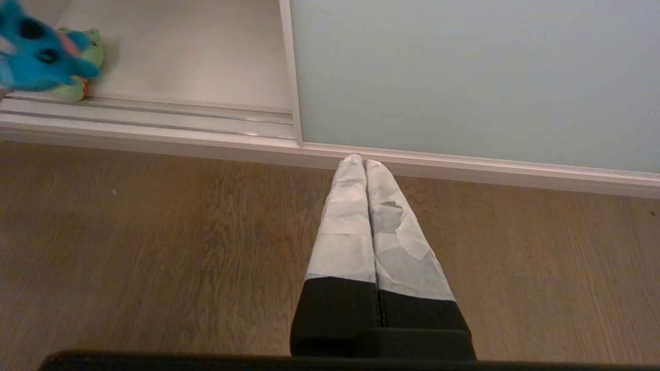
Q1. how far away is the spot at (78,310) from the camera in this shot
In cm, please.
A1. 63.4 cm

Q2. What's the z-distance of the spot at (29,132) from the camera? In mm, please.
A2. 761 mm

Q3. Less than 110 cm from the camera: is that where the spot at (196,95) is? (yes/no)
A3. Yes

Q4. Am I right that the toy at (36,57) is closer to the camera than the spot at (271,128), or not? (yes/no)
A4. Yes

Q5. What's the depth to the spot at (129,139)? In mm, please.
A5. 754 mm

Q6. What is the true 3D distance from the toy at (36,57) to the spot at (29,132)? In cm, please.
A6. 41.4 cm

